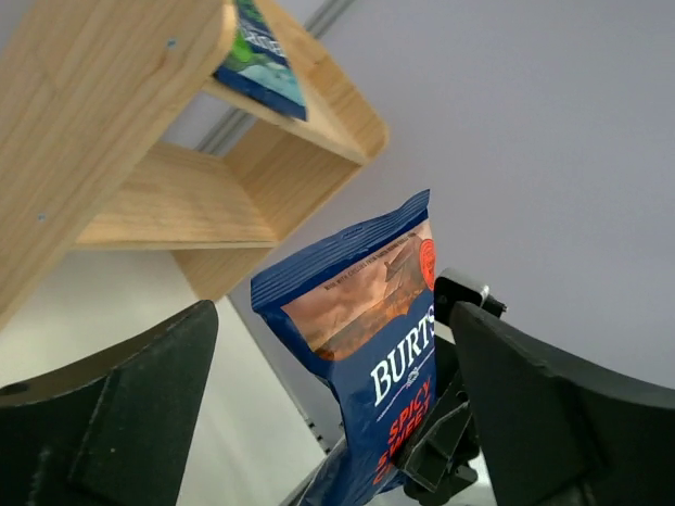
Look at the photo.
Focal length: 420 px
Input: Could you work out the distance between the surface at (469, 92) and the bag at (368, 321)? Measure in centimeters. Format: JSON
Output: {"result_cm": 70.3}
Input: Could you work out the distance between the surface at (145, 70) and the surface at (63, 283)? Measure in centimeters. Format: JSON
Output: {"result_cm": 41.8}
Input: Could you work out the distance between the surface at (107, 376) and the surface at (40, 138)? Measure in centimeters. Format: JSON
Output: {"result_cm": 41.9}
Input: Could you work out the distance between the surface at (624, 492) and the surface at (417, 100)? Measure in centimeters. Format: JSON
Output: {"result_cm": 81.7}
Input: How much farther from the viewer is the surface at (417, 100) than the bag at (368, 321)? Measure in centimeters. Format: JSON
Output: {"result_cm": 62.3}
